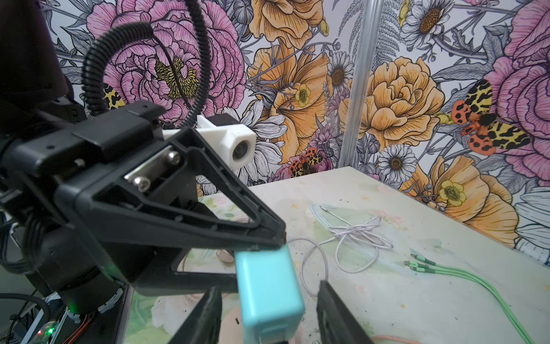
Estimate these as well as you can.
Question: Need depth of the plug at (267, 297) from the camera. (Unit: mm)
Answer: About 79mm from the camera.

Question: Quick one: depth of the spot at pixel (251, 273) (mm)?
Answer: Estimated at 84mm.

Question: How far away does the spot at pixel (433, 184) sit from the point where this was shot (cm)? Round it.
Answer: Around 55cm.

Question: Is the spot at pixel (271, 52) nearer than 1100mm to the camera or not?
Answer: yes

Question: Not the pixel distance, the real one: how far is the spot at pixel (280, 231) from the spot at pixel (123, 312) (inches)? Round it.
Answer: Roughly 13in in a straight line.

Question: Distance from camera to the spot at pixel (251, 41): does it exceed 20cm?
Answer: yes

